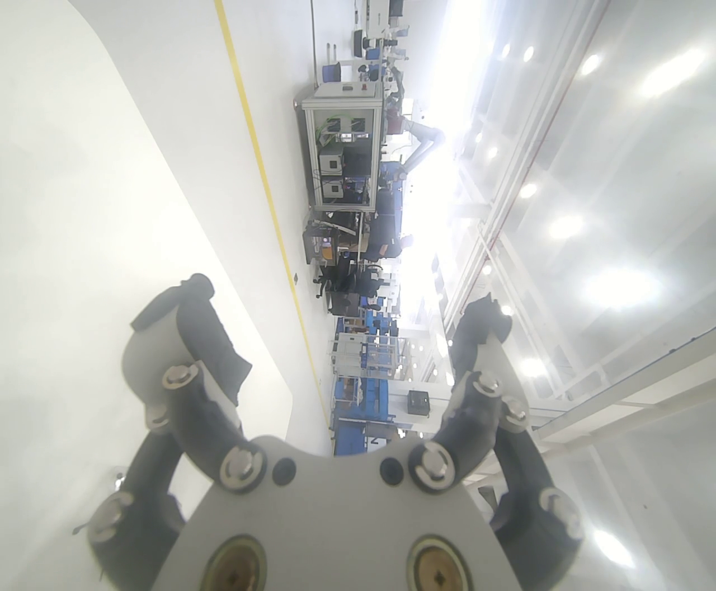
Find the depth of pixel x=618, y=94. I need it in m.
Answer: 3.645 meters
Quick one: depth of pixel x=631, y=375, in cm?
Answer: 334.0 centimeters
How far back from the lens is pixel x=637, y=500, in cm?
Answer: 336.5 centimeters
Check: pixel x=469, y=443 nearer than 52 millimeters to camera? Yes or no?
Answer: no
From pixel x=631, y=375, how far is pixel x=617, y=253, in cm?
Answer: 170.2 centimeters
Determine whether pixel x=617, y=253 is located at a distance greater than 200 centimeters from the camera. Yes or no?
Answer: yes
